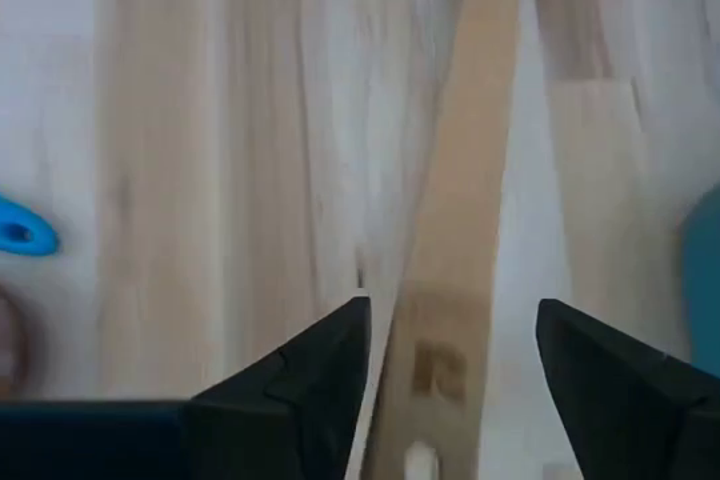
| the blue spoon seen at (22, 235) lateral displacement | left: 14.7 centimeters |
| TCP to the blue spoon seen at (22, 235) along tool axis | 4.4 centimeters |
